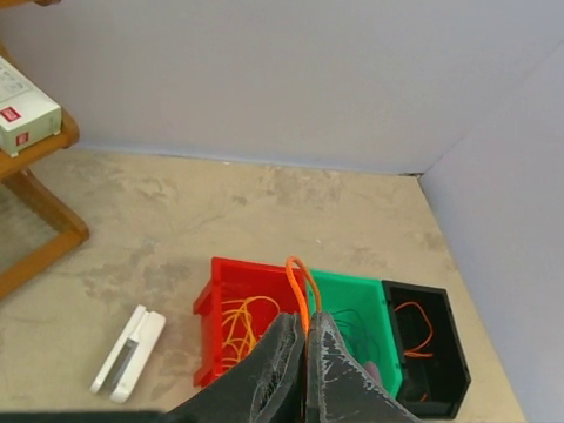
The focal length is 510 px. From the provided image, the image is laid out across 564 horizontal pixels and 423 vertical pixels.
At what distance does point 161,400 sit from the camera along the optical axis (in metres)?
0.56

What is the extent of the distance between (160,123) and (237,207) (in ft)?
0.52

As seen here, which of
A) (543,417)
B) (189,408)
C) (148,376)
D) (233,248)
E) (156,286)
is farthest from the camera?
(543,417)

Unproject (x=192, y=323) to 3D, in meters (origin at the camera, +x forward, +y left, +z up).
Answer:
(0.622, 0.108, -0.137)

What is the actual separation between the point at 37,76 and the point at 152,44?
0.432 ft

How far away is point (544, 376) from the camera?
77.1cm

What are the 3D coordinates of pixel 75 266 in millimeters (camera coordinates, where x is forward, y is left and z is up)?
(604, 235, -64)

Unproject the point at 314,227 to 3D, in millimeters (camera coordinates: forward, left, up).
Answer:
(803, -53, -26)

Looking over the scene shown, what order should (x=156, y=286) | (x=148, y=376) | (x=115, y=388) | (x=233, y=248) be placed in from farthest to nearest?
1. (x=233, y=248)
2. (x=156, y=286)
3. (x=148, y=376)
4. (x=115, y=388)

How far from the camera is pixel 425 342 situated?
0.72 meters

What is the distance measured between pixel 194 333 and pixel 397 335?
261mm

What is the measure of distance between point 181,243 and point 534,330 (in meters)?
0.58

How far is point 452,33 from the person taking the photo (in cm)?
69.7

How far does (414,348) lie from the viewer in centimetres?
73.4

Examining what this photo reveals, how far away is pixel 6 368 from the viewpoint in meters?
0.52

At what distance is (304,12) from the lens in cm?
60.8

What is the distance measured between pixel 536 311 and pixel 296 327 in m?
0.80

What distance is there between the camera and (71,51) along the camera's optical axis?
22.73 inches

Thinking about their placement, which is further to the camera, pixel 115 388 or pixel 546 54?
pixel 546 54

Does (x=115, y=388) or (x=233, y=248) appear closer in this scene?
(x=115, y=388)

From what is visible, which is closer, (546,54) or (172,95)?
(172,95)

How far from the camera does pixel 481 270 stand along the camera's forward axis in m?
0.89

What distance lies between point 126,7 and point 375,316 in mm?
468
